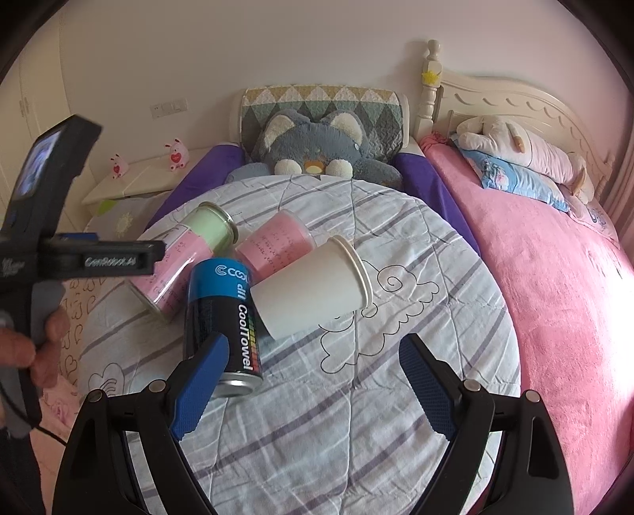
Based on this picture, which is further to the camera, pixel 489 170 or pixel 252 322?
pixel 489 170

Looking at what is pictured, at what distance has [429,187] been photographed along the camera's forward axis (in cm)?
66.7

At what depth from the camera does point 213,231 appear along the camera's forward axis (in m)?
0.251

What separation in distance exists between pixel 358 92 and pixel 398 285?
0.936m

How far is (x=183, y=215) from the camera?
35.3cm

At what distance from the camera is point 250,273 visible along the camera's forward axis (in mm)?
227

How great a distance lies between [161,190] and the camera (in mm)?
928

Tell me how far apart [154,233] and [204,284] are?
0.225m

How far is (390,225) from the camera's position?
1.068ft

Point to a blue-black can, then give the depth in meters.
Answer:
(222, 324), 0.172 meters

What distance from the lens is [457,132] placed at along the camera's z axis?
83.7cm

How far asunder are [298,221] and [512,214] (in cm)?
79.4

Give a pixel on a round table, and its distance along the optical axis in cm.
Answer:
[356,435], 16.5 cm

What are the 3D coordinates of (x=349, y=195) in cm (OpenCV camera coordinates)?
(5.9, -12.3, 37.6)

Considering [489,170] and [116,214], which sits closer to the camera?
[489,170]

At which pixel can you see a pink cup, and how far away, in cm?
(273, 246), 23.3 cm

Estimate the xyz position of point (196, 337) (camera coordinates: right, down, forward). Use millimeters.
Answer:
(-87, 49, 164)

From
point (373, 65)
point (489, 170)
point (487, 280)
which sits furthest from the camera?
point (373, 65)

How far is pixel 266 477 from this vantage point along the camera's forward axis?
14.1 centimetres

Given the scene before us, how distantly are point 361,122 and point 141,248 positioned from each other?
36.95 inches

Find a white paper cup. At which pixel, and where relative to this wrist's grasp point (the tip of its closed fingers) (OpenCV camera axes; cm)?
(314,290), offset (0.0, -2.1, 7.1)
